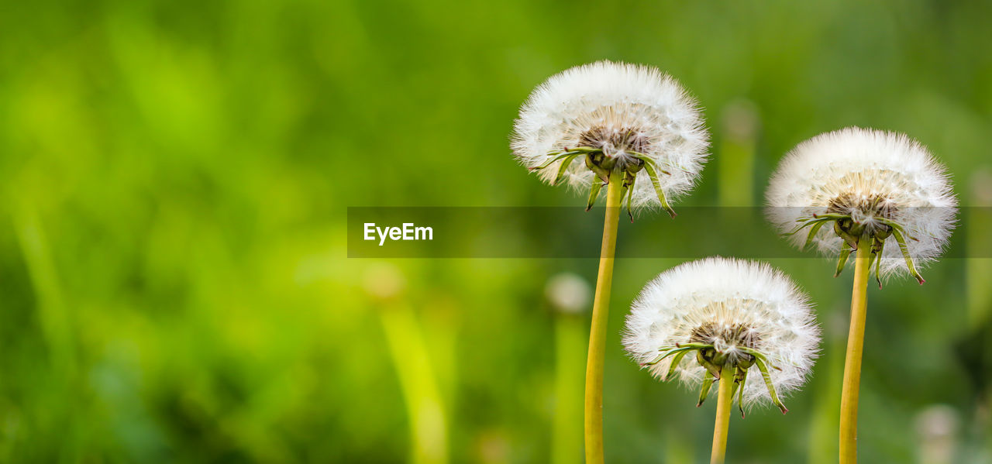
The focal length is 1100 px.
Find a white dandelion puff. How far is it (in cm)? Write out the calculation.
Location: (614, 131)
Opposite edges: (519, 117), (707, 145)
Span in the image = √((707 − 519)² + (145 − 117)²) = 190 px
Physical span ≈ 4.4 cm
Distance from the camera = focal length × physical span ÷ span in the image = 1100 × 4.4 ÷ 190 = 25.5 cm
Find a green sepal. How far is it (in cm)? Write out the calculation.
Location: (658, 185)
Opposite edges: (644, 158), (672, 216)
Span in the image = √((672 − 644)² + (216 − 158)²) = 64 px
Physical span ≈ 1.4 cm
Distance from the camera = focal length × physical span ÷ span in the image = 1100 × 1.4 ÷ 64 = 24.1 cm
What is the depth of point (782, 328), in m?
0.240
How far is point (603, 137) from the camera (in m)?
0.247
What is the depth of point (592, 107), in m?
0.251
